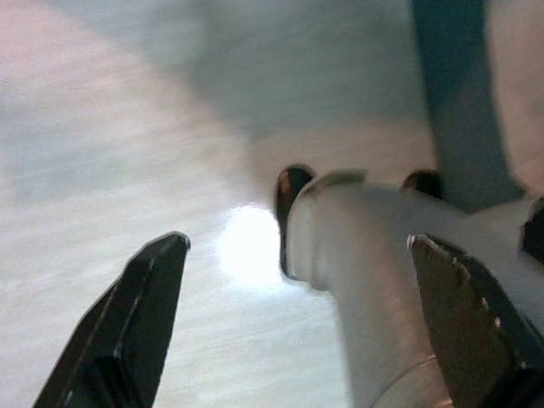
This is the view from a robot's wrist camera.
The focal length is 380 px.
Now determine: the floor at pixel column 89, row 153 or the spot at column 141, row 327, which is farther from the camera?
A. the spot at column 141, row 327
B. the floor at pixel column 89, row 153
B.
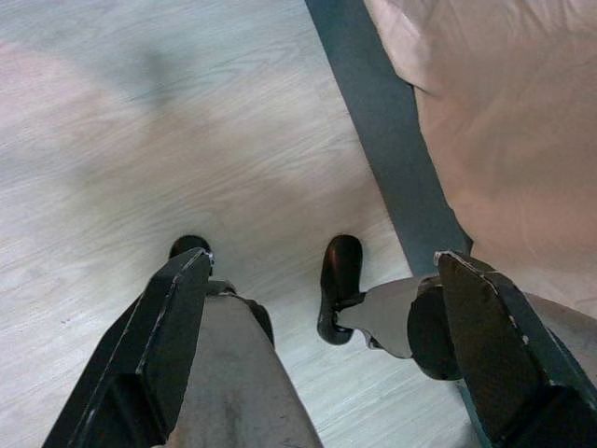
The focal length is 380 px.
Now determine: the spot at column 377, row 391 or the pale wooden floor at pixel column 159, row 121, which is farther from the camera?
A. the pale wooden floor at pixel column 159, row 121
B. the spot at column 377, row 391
B.
